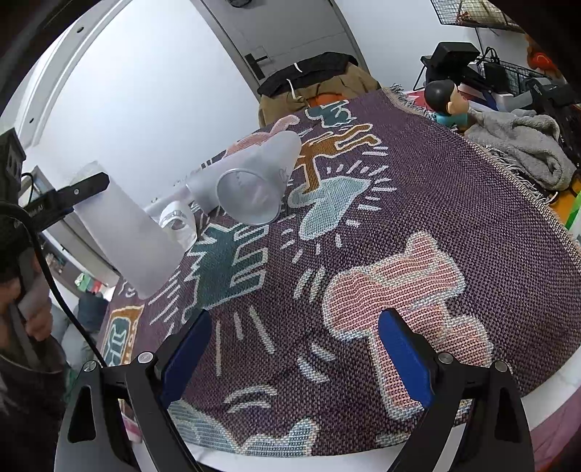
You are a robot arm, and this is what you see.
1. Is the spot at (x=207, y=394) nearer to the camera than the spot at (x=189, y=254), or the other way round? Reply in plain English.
Closer: the spot at (x=207, y=394)
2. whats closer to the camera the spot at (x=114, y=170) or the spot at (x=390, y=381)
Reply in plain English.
The spot at (x=390, y=381), it seems.
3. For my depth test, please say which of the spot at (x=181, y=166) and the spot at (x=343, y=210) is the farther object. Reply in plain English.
That's the spot at (x=181, y=166).
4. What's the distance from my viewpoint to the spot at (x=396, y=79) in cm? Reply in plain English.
Roughly 96.2 cm from the viewpoint.
